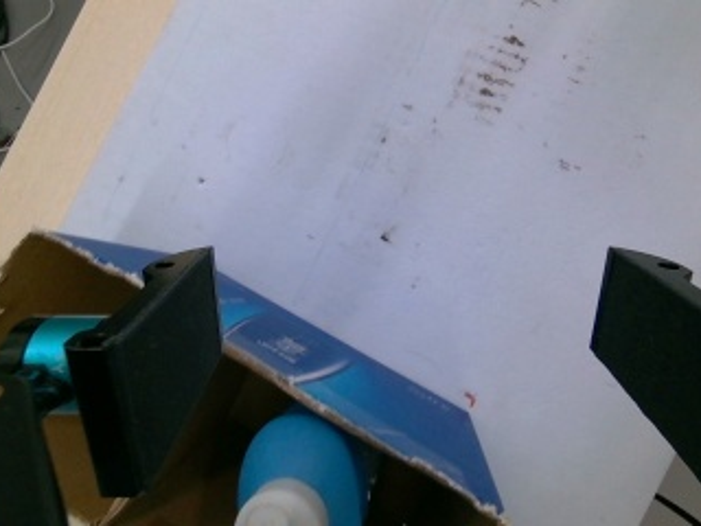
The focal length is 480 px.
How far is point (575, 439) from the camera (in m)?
0.345
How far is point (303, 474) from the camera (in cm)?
18.6
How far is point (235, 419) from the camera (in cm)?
37.0
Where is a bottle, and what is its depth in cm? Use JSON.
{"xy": [303, 487], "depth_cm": 18.1}
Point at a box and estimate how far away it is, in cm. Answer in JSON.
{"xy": [66, 275], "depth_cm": 25.4}
